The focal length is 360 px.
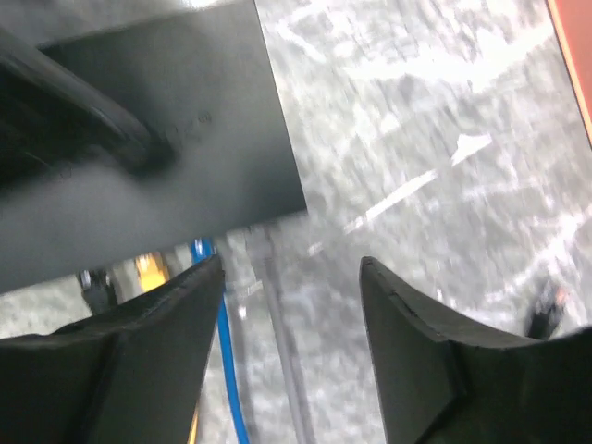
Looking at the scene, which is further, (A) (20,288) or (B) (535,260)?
(B) (535,260)

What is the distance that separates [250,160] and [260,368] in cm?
13.0

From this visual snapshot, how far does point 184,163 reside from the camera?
16.7cm

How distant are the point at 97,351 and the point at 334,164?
0.16 metres

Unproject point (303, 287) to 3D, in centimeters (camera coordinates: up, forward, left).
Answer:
(-3.9, 21.4, 0.0)

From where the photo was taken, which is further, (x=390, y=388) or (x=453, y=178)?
(x=453, y=178)

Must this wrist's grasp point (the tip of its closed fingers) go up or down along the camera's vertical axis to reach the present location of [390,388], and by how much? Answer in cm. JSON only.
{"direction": "down", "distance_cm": 2.9}

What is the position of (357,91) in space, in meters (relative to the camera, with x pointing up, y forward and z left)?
(0.069, 0.193, -0.029)

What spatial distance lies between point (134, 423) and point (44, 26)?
0.610 ft

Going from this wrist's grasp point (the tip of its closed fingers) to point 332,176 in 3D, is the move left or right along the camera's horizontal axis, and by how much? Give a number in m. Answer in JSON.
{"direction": "right", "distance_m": 0.022}

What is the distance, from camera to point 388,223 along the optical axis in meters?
0.21

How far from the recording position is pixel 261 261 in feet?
0.68

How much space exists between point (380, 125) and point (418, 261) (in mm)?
84

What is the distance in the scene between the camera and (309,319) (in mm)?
219

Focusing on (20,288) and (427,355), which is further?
(20,288)

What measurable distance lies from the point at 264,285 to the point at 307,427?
0.10 meters

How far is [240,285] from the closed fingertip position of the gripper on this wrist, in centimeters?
7.0

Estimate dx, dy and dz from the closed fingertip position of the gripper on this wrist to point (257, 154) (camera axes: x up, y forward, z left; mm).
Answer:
(49, 21, 16)

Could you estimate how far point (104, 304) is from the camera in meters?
0.19

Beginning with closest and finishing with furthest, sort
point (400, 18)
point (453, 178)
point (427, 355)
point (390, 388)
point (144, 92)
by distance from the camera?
point (427, 355) < point (390, 388) < point (144, 92) < point (400, 18) < point (453, 178)

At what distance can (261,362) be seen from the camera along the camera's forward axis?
0.22m

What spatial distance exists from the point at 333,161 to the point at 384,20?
0.251 feet

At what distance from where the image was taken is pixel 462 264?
222mm

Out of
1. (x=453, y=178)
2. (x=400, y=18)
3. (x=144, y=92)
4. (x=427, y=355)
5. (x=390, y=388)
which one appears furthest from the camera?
(x=453, y=178)

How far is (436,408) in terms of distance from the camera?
6.7cm

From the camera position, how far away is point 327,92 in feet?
0.63

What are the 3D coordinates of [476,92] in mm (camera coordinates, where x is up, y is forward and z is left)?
(71, 201, -97)
